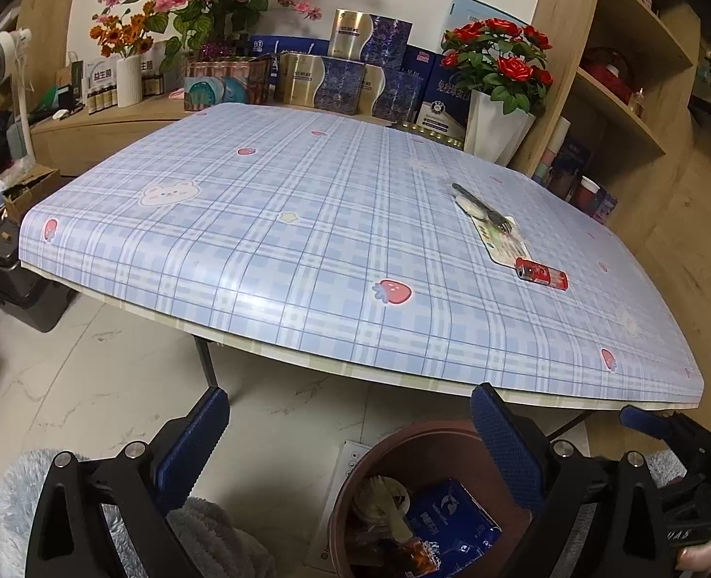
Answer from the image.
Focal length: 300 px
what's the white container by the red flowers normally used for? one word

planting

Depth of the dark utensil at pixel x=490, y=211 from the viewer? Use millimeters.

337

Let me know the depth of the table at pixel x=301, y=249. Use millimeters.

233

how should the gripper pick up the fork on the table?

by the handle, not the tines

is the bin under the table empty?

No, there's some trash in it.

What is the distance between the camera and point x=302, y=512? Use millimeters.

465

